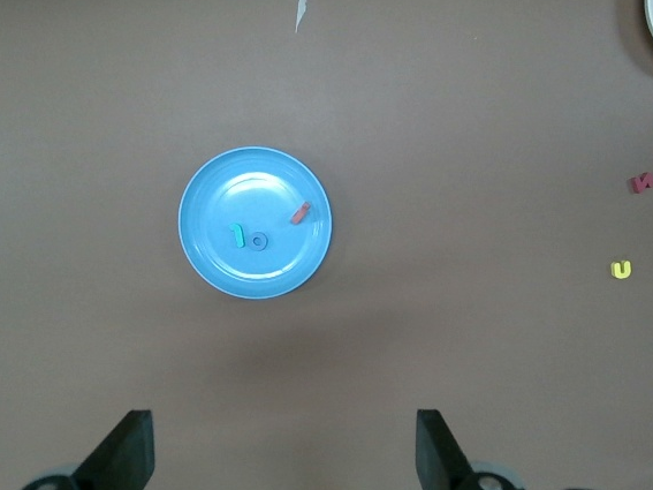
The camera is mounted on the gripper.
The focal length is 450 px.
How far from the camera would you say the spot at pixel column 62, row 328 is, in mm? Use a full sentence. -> The depth of the spot at pixel column 62, row 328 is 600 millimeters.
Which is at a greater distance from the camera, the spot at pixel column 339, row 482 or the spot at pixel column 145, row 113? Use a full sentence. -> Given the spot at pixel column 339, row 482 and the spot at pixel column 145, row 113, the farther one from the lens is the spot at pixel column 339, row 482.
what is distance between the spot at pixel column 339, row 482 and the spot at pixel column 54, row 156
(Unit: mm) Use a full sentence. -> The straight-line distance between the spot at pixel column 339, row 482 and the spot at pixel column 54, row 156 is 605 millimeters.
